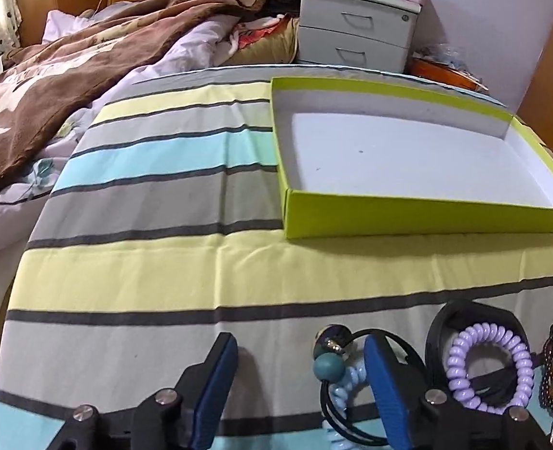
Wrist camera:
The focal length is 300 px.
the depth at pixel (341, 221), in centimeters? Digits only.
14.9
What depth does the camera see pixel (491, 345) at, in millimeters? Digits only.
118
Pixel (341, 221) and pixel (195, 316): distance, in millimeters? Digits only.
86
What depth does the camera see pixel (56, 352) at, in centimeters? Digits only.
11.4
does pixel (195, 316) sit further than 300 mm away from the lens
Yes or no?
No
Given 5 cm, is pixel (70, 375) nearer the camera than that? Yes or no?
No
